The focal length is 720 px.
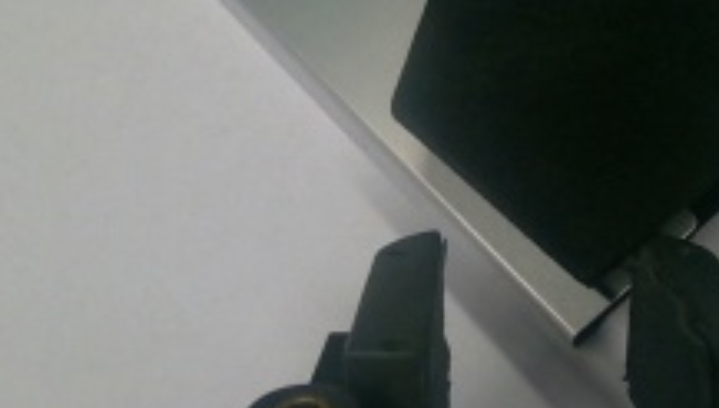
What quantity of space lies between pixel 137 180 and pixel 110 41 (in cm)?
4.2

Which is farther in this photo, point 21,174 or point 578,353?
point 21,174

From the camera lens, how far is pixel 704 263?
0.266 feet

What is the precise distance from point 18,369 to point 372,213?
73mm

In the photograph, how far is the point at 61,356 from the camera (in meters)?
0.144

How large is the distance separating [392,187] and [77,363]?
0.067m

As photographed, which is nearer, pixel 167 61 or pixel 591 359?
pixel 591 359

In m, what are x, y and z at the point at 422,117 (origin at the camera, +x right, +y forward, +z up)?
(0.009, 0.104, 0.012)

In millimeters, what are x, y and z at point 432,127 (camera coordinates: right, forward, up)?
(11, 103, 11)

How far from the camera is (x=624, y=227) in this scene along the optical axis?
3.68 inches

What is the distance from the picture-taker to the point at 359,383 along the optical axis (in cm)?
7.2

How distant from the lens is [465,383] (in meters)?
0.117

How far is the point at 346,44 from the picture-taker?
15.7 centimetres

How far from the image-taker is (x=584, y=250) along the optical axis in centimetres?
10.5

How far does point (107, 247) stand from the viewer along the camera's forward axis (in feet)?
0.502

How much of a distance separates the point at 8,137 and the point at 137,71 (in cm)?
3.2

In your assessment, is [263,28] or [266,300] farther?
[263,28]
